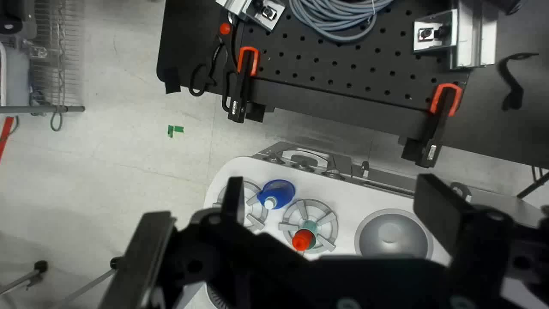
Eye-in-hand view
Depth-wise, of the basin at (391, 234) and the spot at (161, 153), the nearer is the basin at (391, 234).
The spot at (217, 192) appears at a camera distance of 816 mm.
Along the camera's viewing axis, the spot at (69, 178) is 1670 mm out.
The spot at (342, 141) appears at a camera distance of 1301 mm.
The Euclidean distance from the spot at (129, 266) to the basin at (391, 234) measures 719 mm.
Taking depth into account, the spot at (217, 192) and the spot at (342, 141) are 662 mm apart.
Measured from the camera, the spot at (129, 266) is 91 mm away.
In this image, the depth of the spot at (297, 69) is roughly 688 mm.
